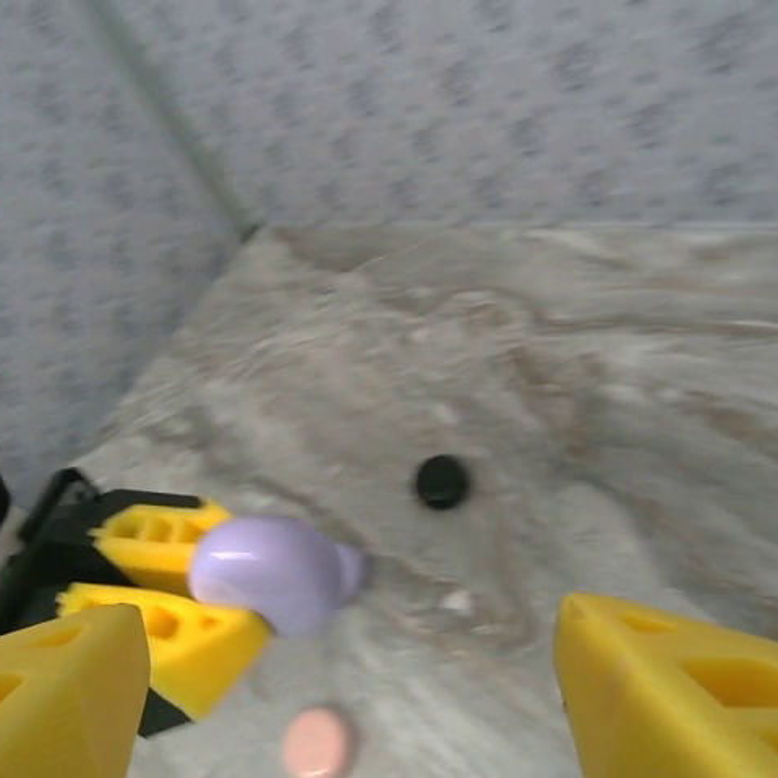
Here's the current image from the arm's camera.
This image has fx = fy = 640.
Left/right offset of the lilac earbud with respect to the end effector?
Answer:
left 0.022 m
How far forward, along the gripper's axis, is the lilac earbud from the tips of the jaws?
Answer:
0.076 m
